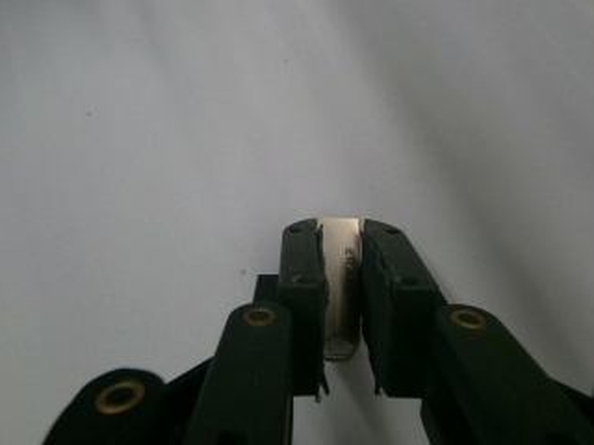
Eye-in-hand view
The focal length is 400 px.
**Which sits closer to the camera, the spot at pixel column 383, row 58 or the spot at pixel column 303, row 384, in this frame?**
spot at pixel column 303, row 384

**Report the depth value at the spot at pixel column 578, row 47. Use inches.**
5.2

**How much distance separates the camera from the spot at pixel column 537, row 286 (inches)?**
4.4

